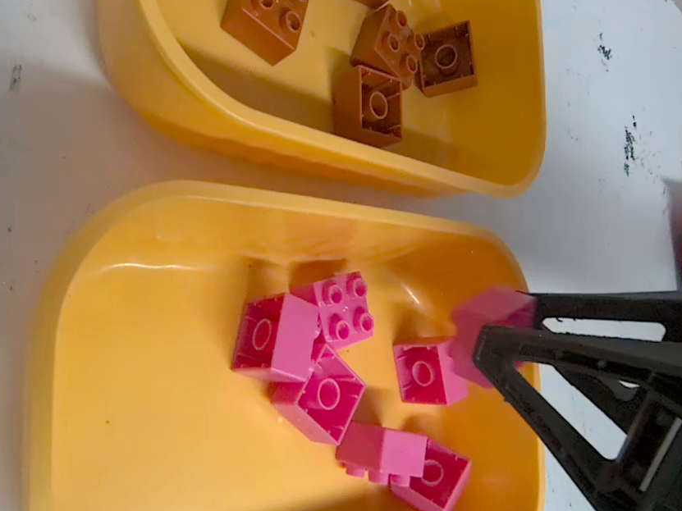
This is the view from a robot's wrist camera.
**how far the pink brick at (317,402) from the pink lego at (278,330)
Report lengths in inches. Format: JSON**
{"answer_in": 1.6}

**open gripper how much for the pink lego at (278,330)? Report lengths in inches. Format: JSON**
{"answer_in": 1.4}

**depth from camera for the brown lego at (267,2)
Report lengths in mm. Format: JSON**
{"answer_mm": 250}

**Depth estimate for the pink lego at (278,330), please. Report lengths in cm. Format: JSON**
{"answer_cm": 22.7}

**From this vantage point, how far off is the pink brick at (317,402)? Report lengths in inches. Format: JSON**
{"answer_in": 9.8}

